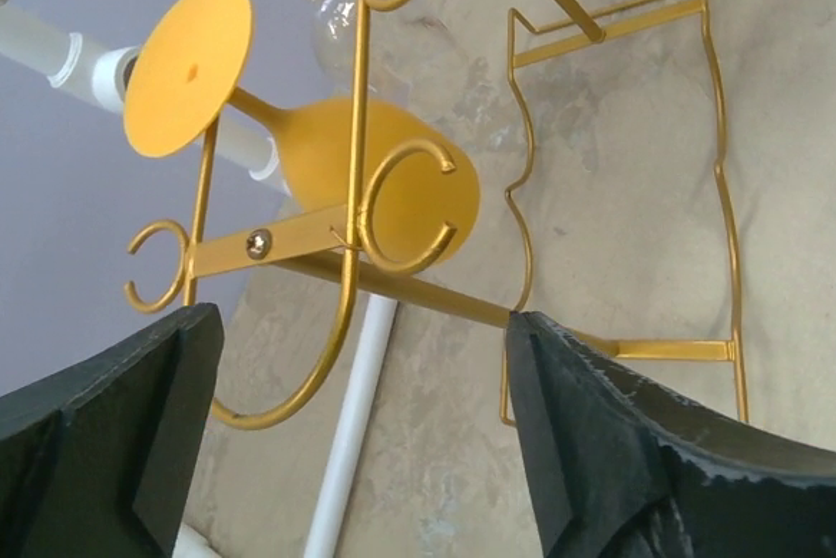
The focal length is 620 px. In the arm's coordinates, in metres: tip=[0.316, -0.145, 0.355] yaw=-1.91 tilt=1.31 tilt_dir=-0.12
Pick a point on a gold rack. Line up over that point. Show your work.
Gold rack: at (314, 243)
Where the gripper would land: (712, 412)
Gap right in the picture ≈ -0.023 m
Gap up in the picture ≈ 0.027 m
Picture right, in the arm's axes = (cos(yaw), sin(yaw)) = (cos(-1.91), sin(-1.91)) = (-0.333, -0.943)
Picture up, in the arm's axes = (-sin(yaw), cos(yaw)) = (0.943, -0.333)
Move = gap right * picture right + gap up * picture up = -0.023 * (-0.333, -0.943) + 0.027 * (0.943, -0.333) = (0.033, 0.013) m
Target = tip + move = (0.316, -0.145) + (0.033, 0.013) = (0.349, -0.132) m
Length of the move = sqrt(0.033^2 + 0.013^2) = 0.035 m
Lined up already (within 0.02 m)? 0.035 >= 0.02, so no
